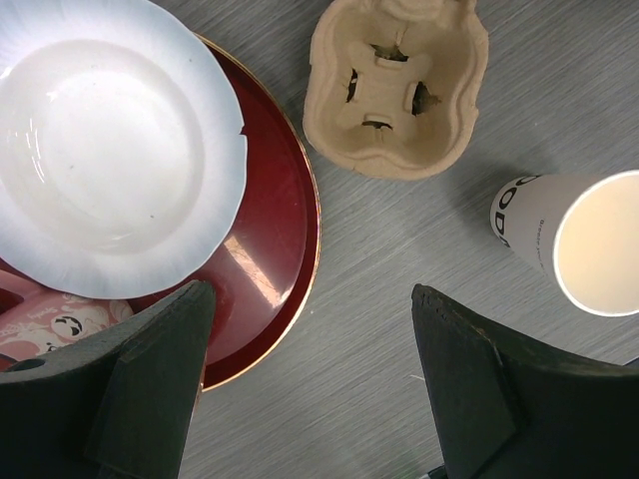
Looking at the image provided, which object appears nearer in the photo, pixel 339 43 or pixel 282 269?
pixel 339 43

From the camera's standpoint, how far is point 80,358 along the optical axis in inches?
3.00

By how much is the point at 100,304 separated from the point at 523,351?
29.7 cm

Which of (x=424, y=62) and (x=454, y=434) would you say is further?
(x=424, y=62)

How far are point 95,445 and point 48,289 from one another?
273mm

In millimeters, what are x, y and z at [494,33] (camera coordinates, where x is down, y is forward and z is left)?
(-157, 293, -132)

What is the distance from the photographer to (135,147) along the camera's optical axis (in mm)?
290

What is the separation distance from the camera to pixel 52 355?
8.0 cm

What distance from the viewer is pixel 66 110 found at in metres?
0.280

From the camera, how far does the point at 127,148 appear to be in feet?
0.953

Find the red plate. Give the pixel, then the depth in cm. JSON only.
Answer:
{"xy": [275, 239], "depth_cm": 32.3}

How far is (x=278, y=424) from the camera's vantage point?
37.6cm

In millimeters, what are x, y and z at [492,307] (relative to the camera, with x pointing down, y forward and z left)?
(60, 352, -155)

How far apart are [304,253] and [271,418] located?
17.1 cm

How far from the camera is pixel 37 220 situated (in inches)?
11.22

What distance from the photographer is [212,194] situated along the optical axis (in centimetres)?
27.7

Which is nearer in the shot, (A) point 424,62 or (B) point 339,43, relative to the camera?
(B) point 339,43

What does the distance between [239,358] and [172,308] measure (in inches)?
9.55
